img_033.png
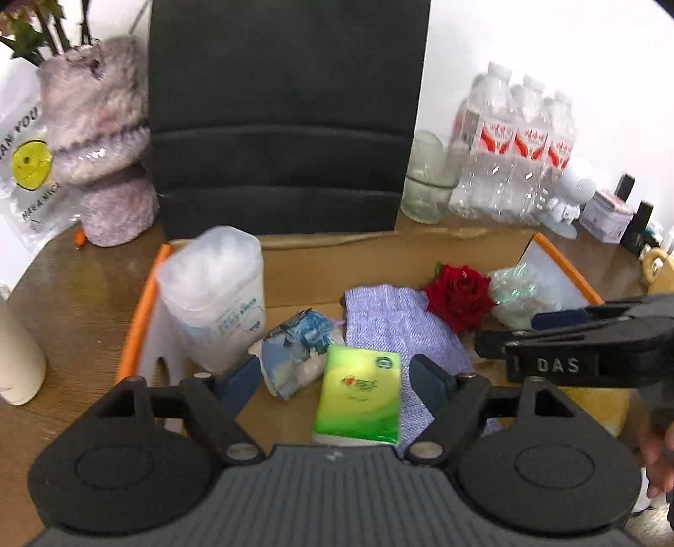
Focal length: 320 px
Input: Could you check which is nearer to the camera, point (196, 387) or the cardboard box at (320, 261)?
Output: point (196, 387)
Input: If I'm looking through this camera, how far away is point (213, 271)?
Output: 172 mm
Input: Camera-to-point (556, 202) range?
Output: 422 mm
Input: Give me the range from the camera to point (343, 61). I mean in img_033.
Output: 220 mm
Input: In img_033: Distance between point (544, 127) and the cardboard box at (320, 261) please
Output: 385 mm
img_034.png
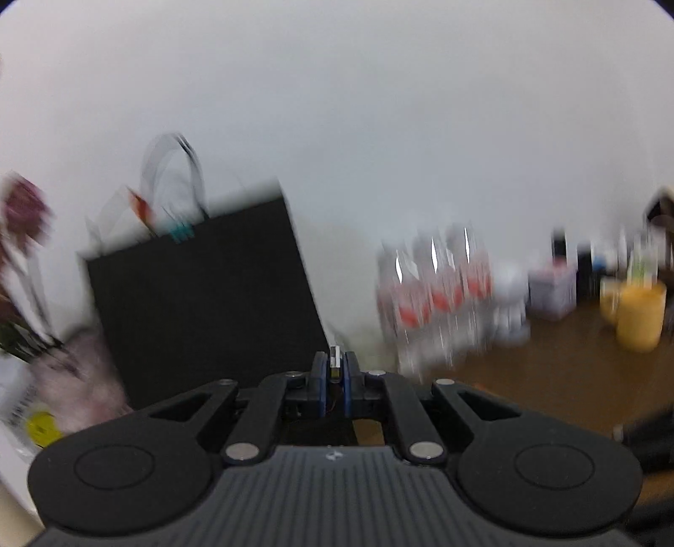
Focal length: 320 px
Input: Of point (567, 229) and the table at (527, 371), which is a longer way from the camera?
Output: point (567, 229)
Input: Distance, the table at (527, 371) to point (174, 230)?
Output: 501 mm
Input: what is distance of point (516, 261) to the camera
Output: 564 mm
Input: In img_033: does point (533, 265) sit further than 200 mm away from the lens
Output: yes
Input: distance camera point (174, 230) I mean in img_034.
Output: 304 mm
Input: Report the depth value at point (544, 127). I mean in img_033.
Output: 336 mm
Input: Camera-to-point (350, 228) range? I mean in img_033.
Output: 330 mm
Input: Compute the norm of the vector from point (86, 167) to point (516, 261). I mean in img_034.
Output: 771 mm
